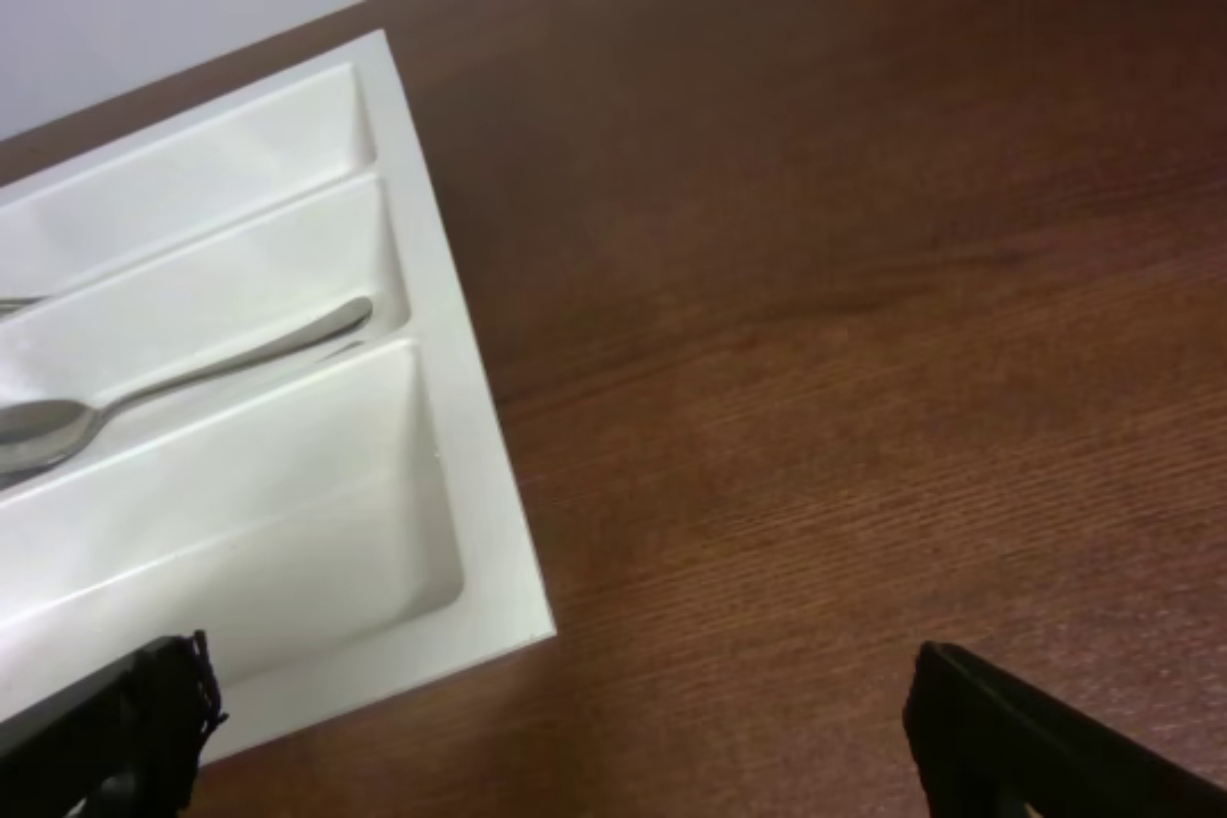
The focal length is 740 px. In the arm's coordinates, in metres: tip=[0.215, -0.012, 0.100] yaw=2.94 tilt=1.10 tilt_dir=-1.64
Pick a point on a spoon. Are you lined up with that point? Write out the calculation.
Spoon: at (23, 435)
Going straight down, the gripper lands at: (663, 815)
Error right in the image: about -0.254 m
Error up in the image: about 0.146 m
Image right, in the arm's axes = (cos(yaw), sin(yaw)) = (cos(2.94), sin(2.94)) = (-0.980, 0.200)
Image up, in the arm's axes = (-sin(yaw), cos(yaw)) = (-0.200, -0.980)
Move = error right * image right + error up * image up = -0.254 * (-0.980, 0.200) + 0.146 * (-0.200, -0.980) = (0.220, -0.194) m
New position = tip + move = (0.215, -0.012) + (0.220, -0.194) = (0.435, -0.206) m
Length of the move = sqrt(0.220^2 + (-0.194)^2) = 0.293 m
Lined up (within 0.02 m)? 0.293 >= 0.02, so no
